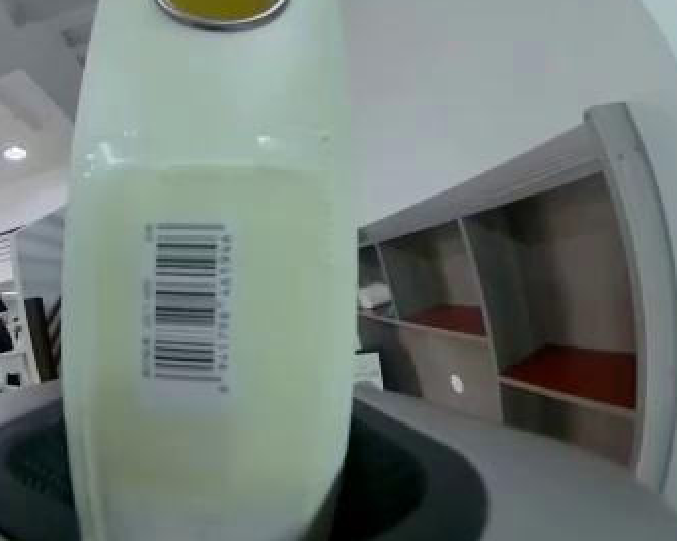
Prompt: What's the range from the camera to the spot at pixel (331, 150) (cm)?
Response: 8.0 centimeters

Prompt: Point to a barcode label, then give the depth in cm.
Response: (183, 302), 6.5 centimeters

